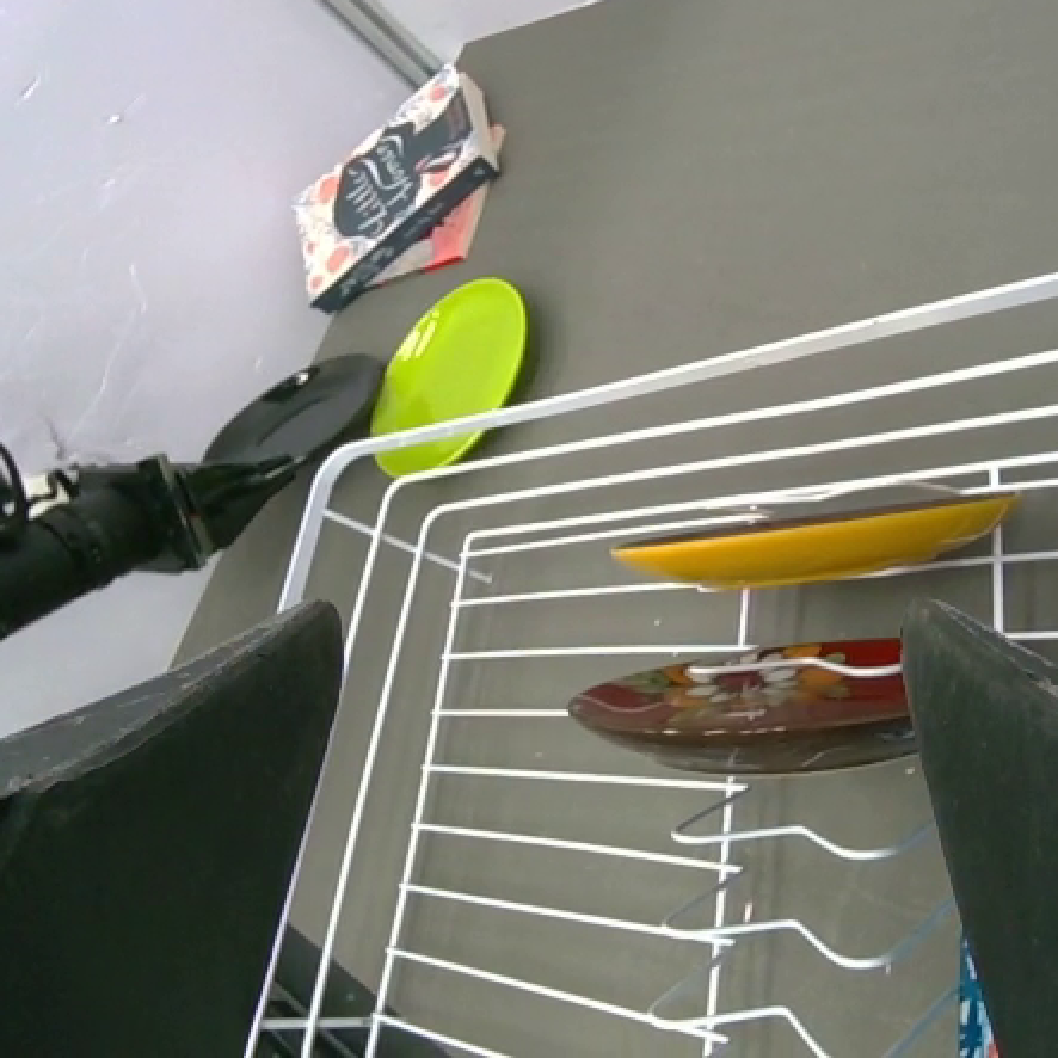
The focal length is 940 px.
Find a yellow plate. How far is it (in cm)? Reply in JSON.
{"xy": [806, 550], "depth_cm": 28.7}
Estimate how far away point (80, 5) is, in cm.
70.3
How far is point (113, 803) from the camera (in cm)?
8.3
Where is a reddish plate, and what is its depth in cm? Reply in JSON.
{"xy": [784, 710], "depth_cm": 27.1}
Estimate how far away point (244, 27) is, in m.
0.796
